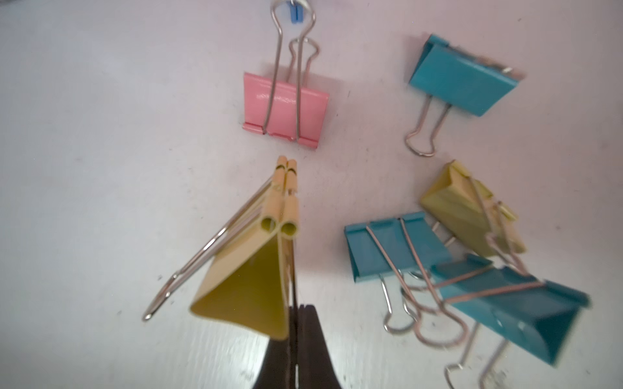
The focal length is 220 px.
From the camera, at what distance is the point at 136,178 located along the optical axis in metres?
0.141

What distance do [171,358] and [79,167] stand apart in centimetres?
12.9

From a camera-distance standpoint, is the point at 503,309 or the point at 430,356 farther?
the point at 430,356

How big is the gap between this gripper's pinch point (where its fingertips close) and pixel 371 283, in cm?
6.2

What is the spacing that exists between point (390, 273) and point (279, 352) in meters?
0.076

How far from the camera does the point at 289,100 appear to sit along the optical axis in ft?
0.403

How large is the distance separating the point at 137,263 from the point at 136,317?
0.031 metres

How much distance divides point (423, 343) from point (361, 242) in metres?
0.074

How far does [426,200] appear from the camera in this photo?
13.2 centimetres

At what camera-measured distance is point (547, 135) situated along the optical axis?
142 mm

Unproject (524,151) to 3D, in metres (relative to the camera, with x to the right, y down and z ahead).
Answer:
(0.145, -0.026, 0.141)

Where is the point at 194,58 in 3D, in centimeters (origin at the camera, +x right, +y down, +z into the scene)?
(-7.1, -8.5, 14.5)

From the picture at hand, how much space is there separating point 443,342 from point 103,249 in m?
0.223

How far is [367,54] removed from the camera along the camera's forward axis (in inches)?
5.67

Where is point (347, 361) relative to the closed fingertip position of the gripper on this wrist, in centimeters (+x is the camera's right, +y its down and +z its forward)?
(2.8, 4.7, 4.1)

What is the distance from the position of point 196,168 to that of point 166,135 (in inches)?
1.11

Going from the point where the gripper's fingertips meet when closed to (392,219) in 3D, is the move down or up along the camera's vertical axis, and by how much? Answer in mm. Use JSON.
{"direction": "up", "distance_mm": 36}

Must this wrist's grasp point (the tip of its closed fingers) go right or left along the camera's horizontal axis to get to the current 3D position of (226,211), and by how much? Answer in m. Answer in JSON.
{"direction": "left", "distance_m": 0.049}

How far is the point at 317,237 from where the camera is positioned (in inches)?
5.50

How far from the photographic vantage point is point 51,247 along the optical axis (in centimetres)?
13.9

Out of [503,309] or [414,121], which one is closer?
[503,309]

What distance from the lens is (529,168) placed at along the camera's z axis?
0.462 ft

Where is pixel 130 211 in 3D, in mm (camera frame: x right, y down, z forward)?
(-110, 10, 140)

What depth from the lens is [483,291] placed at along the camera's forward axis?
0.348 feet

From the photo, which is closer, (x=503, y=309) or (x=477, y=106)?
(x=503, y=309)
